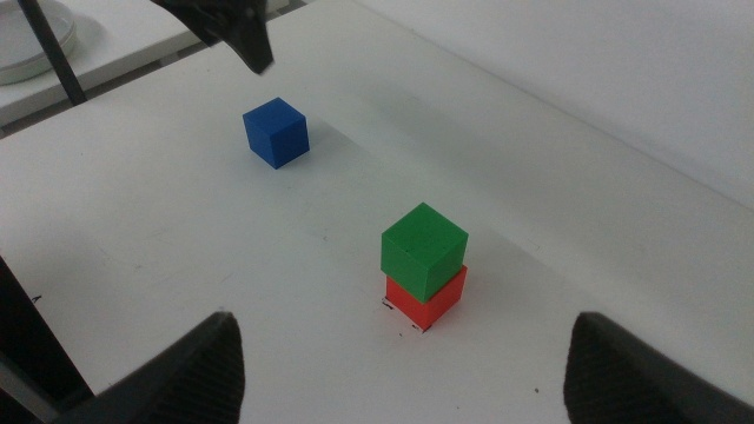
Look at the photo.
- Is the blue cube at pixel x=276, y=123 or is the green cube at pixel x=425, y=240 the farther one from the camera?
- Between the blue cube at pixel x=276, y=123 and the green cube at pixel x=425, y=240, the more distant from the lens is the blue cube.
- What does the green cube at pixel x=425, y=240 measure across? [centimeters] No need to be exact.
- A gripper closing on the green cube at pixel x=425, y=240 needs an opening of about 7cm.
- Between the blue cube at pixel x=276, y=123 and the dark rod at pixel x=48, y=48, how far is it? [centimeters] No need to be exact.
- The dark rod at pixel x=48, y=48 and the blue cube at pixel x=276, y=123 are 29cm apart.
- Camera distance of the dark rod? [centimeters] No need to be exact.
- The dark rod is at a depth of 62cm.
- Depth of the white plate from the viewer? [centimeters] No need to be exact.
- The white plate sits 70cm from the camera.
